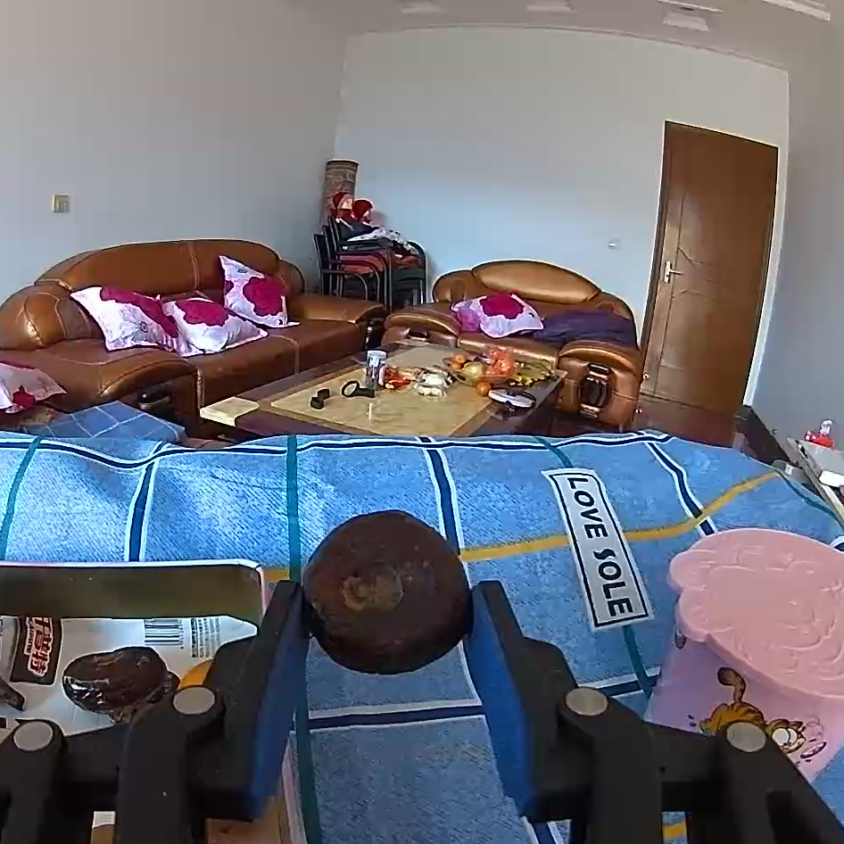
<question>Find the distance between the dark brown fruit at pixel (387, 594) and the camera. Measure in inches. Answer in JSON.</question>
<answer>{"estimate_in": 4.3}</answer>
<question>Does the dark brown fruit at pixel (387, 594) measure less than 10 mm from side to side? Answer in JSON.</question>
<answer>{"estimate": false}</answer>
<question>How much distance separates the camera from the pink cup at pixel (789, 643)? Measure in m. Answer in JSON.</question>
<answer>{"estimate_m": 0.131}</answer>
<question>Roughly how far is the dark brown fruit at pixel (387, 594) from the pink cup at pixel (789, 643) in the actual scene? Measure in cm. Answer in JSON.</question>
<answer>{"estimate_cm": 13.3}</answer>
